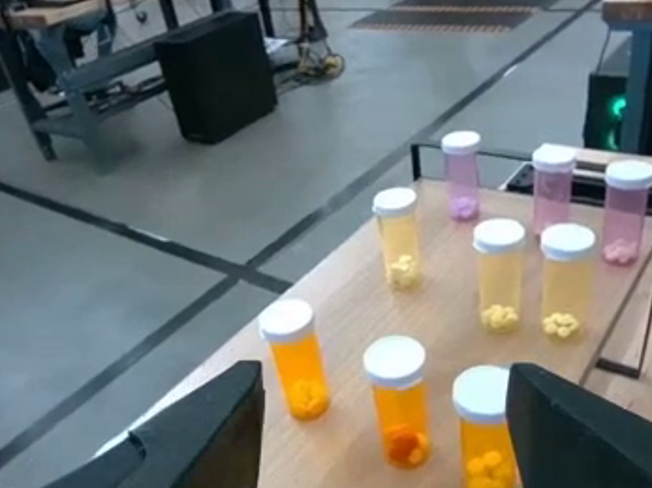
I'm wondering whether the white cap at <395, 355> is less wide than 0.042 metres. (yes/no) -> yes
At what distance from the camera does the white cap at <395, 355> appear, in m? -> 0.256
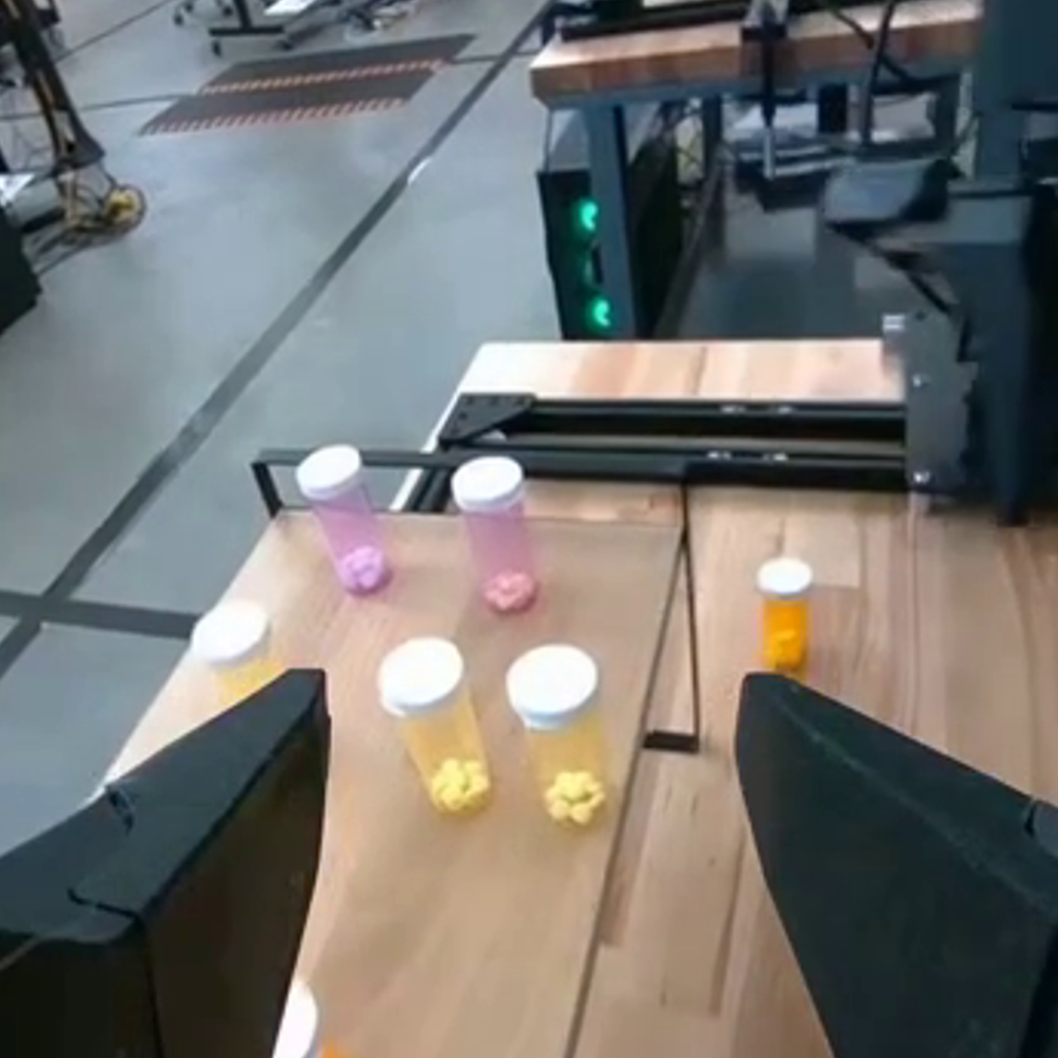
I'm wondering whether the yellow medicine bottle at <556, 676> is less wide than 0.037 metres. (yes/no) -> yes
At what distance from the camera does the yellow medicine bottle at <556, 676> appear, in m? -> 0.290
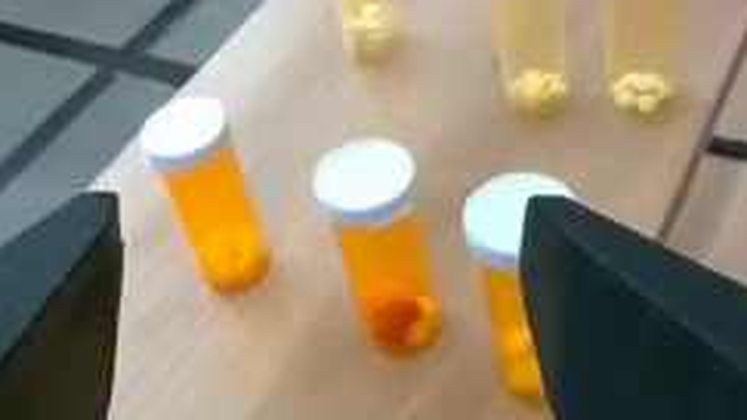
At what distance from the camera does the white cap at <362, 174> appear, in m? -> 0.254
